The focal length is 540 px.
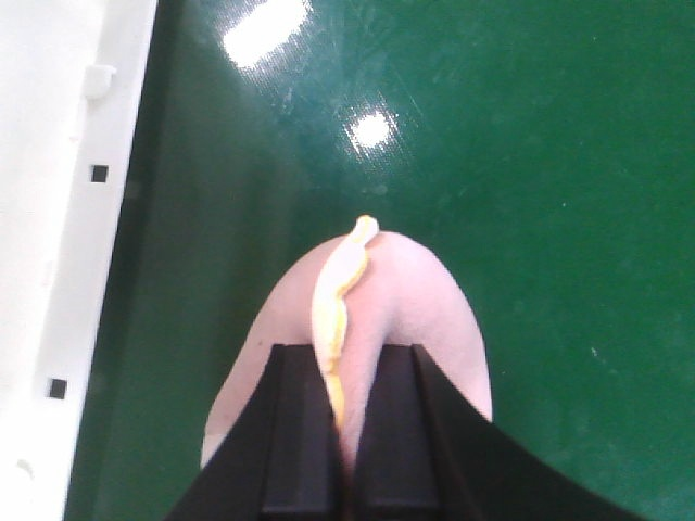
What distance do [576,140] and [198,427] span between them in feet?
0.58

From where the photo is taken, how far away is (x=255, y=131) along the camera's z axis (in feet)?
0.70

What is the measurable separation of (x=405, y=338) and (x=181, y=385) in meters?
0.12

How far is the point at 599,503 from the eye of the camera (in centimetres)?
6.4

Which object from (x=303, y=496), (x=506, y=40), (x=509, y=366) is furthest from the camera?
(x=506, y=40)

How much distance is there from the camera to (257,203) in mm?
208

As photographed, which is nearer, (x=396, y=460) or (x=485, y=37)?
(x=396, y=460)

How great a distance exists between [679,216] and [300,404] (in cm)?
16.0

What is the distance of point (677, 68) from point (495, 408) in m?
0.14

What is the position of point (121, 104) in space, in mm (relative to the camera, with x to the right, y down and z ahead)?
(-84, -51, 197)

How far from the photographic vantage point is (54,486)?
18.7cm

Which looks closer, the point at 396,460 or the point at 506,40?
the point at 396,460

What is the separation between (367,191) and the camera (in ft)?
0.66

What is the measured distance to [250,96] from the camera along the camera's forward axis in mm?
216

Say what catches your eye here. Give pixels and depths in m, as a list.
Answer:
- pink toy [434, 327]: 0.129 m

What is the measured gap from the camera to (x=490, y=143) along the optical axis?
20.1cm

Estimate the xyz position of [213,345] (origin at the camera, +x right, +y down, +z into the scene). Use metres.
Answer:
(-0.051, 0.039, 0.203)

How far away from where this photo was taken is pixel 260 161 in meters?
0.21
